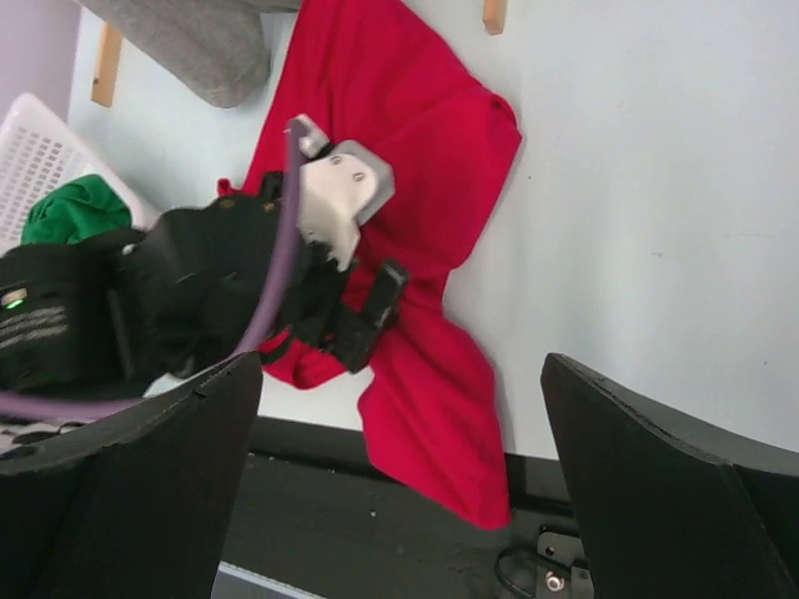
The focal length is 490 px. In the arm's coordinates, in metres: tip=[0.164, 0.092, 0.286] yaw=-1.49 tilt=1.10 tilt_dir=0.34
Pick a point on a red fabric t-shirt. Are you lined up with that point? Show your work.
Red fabric t-shirt: at (370, 71)
Spot straight below the gripper: (562, 367)
Error right in the picture ~ -0.146 m
Error up in the picture ~ 0.272 m
Picture right, in the arm's axes = (cos(yaw), sin(yaw)) = (cos(-1.49), sin(-1.49)) = (0.081, -0.997)
Picture up, in the arm's axes = (-sin(yaw), cos(yaw)) = (0.997, 0.081)
Move = error right * picture right + error up * picture up = -0.146 * (0.081, -0.997) + 0.272 * (0.997, 0.081) = (0.259, 0.168) m
Target = tip + move = (0.164, 0.092) + (0.259, 0.168) = (0.423, 0.260) m
Distance to move = sqrt(0.259**2 + 0.168**2) = 0.309 m
Lined up (within 0.02 m)? 0.309 >= 0.02, so no
